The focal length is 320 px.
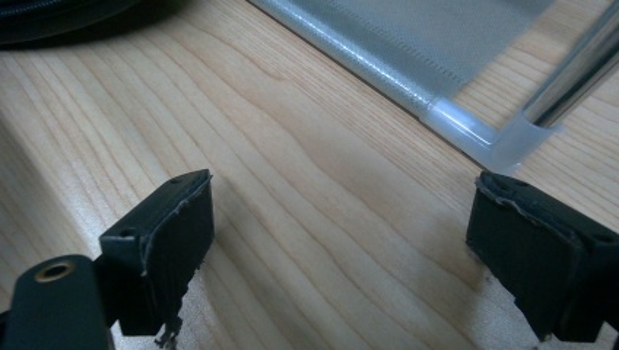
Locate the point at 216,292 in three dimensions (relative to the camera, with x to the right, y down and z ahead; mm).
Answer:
(-27, 35, 94)

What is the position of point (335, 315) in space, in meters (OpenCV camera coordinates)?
(0.008, 0.041, 0.091)

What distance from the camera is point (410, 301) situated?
0.305ft

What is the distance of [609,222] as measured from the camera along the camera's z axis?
104mm

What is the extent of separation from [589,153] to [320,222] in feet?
0.337

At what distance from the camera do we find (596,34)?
0.068m

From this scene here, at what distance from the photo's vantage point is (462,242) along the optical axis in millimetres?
101

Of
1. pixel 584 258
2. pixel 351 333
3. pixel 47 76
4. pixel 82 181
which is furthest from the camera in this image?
pixel 47 76

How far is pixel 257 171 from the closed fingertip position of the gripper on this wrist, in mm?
28

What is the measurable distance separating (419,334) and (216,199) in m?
0.075

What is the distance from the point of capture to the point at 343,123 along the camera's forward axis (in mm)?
122

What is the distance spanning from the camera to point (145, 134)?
120 millimetres

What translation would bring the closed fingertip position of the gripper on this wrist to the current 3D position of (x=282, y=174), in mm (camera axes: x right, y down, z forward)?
(-18, -7, 0)

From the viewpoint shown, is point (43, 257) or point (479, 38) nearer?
point (43, 257)

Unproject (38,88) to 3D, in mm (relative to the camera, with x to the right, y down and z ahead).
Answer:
(-113, -36, 131)

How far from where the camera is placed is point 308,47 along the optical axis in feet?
0.464

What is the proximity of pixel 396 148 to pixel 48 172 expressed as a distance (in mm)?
126

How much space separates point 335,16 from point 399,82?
0.050 metres

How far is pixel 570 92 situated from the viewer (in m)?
0.076

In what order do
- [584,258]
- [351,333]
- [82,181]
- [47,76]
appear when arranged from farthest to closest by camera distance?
[47,76] > [82,181] > [351,333] > [584,258]

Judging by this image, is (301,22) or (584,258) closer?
(584,258)

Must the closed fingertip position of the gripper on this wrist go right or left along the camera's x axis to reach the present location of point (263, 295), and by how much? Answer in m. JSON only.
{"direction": "left", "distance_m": 0.022}

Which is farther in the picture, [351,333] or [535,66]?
[535,66]

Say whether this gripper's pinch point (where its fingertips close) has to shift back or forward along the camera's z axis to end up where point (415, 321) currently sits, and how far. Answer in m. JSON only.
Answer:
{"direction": "back", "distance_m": 0.022}

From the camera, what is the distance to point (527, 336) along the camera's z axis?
0.089m

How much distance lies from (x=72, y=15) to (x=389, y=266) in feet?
0.521

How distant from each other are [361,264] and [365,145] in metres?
0.044
